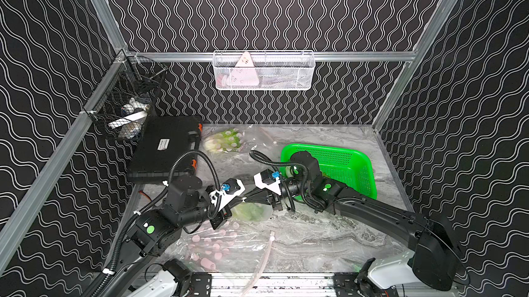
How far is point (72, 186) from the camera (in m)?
0.690
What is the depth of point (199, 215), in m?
0.550
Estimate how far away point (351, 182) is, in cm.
102.1
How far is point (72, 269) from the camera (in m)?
0.690
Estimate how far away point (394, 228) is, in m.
0.467
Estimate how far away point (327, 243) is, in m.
0.850
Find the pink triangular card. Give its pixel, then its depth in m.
(244, 73), 0.882 m
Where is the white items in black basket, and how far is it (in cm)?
(134, 113), 76.7 cm
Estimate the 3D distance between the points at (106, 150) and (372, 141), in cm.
118.6
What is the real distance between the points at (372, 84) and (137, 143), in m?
1.136
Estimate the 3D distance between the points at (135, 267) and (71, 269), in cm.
42.9
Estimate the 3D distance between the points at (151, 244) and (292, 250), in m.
0.549
